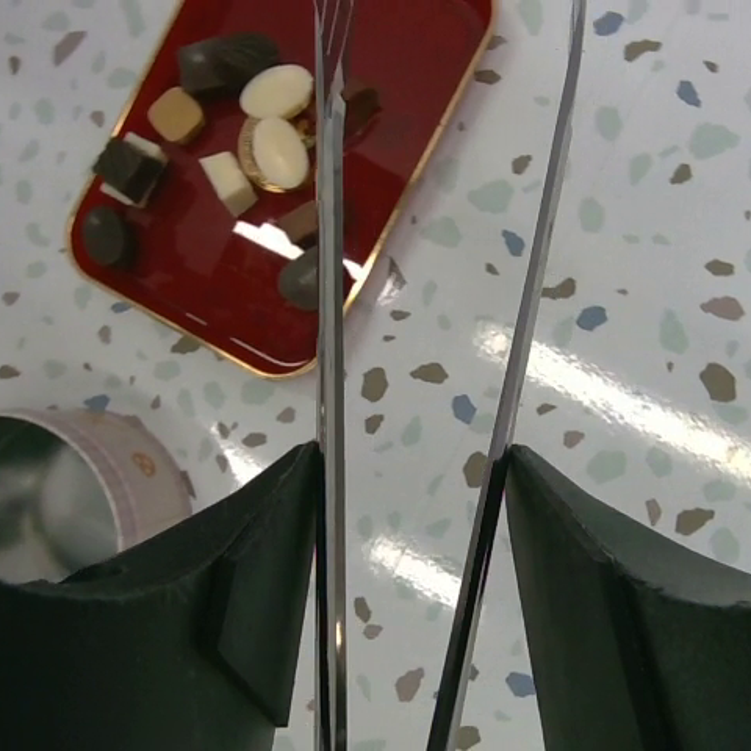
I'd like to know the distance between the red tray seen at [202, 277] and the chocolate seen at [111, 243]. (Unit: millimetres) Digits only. 51
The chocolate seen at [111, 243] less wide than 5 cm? Yes
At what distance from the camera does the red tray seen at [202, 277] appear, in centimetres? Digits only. 34.7
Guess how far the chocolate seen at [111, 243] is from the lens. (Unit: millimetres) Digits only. 335
